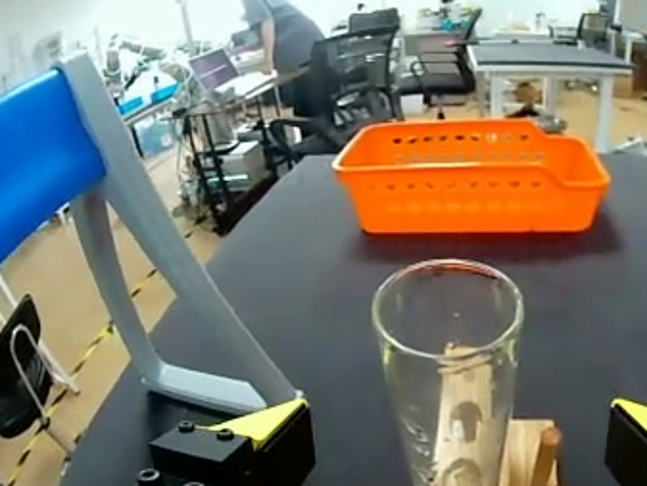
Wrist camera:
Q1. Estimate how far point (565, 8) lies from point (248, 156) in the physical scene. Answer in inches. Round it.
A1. 161 inches

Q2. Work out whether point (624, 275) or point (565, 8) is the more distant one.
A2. point (565, 8)

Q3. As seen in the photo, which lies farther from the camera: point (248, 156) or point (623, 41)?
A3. point (623, 41)

